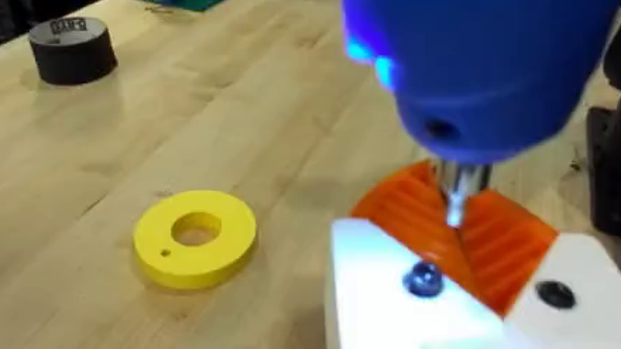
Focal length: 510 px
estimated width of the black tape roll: 8.3 cm
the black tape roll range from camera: 59.4 cm
